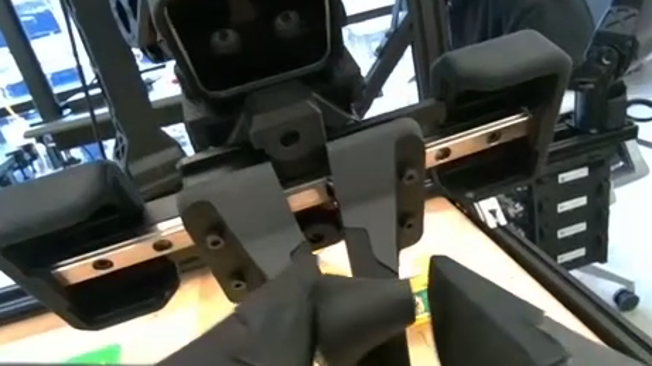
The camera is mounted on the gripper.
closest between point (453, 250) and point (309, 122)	point (309, 122)
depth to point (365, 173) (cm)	13.3
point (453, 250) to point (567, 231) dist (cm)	26.5
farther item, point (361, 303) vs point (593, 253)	point (593, 253)
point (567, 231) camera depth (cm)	65.7
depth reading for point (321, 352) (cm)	10.0
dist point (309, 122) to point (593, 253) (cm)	68.8
